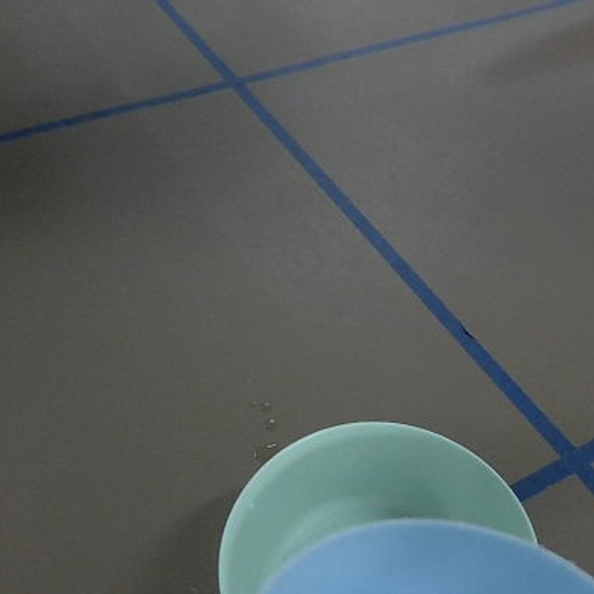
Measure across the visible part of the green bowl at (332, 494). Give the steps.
True span: about 11.2 cm
Opposite edges: (219, 551), (490, 467)
Span in the image = sqrt((490 - 219)^2 + (551 - 467)^2) = 284 px
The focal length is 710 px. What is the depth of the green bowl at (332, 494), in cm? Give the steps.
Distance from the camera = focal length * true span / span in the image = 710 * 11.2 / 284 = 28.0 cm
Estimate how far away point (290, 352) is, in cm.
38.2
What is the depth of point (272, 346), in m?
0.385
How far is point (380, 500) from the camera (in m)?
0.314
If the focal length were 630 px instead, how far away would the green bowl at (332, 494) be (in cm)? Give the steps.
Distance from the camera = focal length * true span / span in the image = 630 * 11.2 / 284 = 24.8 cm
